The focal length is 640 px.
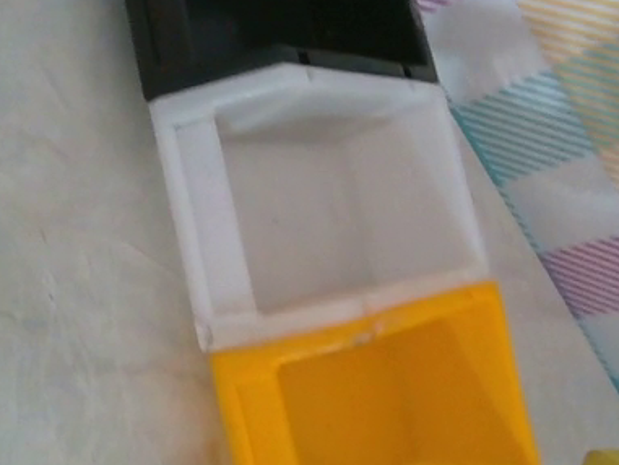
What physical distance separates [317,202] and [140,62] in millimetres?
153

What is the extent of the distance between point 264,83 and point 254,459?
168 millimetres

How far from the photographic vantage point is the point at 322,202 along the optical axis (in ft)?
1.360

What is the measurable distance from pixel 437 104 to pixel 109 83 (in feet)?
0.633

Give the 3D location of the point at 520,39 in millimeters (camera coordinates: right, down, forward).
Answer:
(171, -157, 539)

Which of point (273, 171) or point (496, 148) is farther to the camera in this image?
point (496, 148)

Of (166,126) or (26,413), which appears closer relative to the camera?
(26,413)

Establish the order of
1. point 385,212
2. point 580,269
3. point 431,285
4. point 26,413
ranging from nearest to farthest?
point 26,413 < point 431,285 < point 385,212 < point 580,269

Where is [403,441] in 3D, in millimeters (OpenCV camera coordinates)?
(59, 134, 412)

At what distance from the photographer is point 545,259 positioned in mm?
657

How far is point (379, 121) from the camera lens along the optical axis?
1.333 feet

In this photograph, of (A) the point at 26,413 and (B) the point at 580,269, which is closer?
(A) the point at 26,413

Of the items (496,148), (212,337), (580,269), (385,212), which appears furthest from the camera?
(580,269)

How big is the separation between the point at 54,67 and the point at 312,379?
0.217 m

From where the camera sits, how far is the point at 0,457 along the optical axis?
0.775 ft

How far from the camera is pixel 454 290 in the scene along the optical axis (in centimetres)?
35.2

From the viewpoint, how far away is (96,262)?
287 millimetres

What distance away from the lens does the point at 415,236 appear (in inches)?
16.30

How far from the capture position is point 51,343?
26.2 centimetres

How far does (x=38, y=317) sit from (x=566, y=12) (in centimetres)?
45.1

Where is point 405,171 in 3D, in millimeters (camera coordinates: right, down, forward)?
(60, -38, 413)

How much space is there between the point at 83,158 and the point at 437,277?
19.0 cm

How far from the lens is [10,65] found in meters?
0.279
